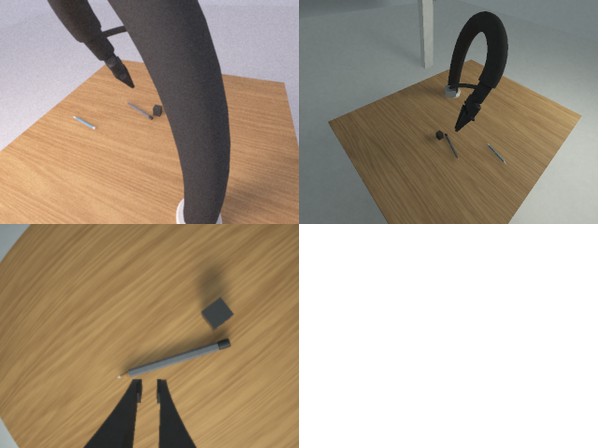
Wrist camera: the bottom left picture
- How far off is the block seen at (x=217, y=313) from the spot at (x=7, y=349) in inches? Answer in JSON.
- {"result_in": 13.3}
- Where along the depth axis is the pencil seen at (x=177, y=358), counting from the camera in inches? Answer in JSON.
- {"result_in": 9.7}
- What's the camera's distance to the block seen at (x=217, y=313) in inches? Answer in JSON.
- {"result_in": 8.5}
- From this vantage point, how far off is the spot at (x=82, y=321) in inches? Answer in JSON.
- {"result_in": 11.4}
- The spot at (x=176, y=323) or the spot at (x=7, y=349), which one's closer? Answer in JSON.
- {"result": "spot at (x=176, y=323)"}
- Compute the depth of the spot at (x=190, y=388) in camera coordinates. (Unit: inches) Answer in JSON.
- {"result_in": 9.9}
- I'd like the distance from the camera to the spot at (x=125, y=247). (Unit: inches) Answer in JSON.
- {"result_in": 10.9}
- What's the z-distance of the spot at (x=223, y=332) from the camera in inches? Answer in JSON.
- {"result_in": 9.6}
